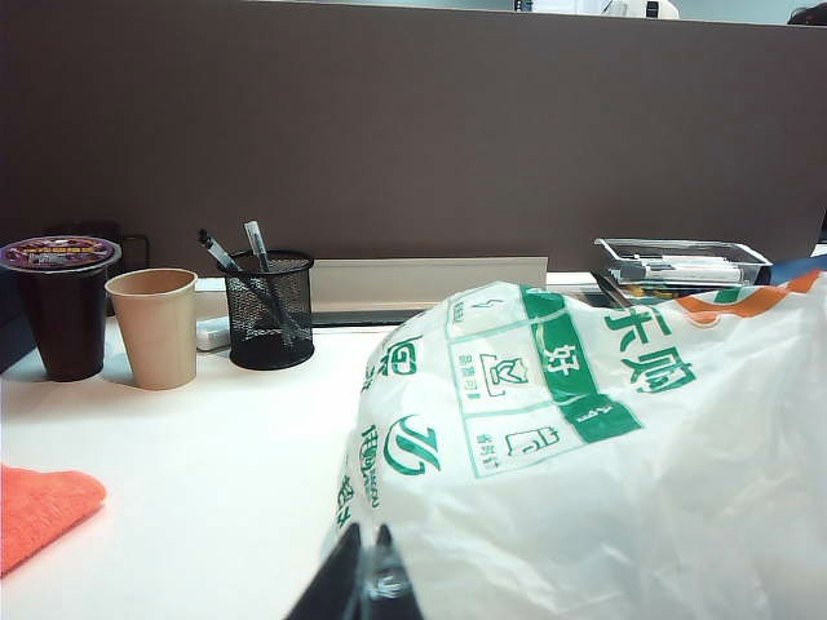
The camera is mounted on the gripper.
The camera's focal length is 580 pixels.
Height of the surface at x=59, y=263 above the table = 4.5 inches
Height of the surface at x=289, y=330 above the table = 1.2 inches
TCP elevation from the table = 7.5 inches
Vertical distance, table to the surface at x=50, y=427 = 0.0 inches
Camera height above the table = 10.3 inches
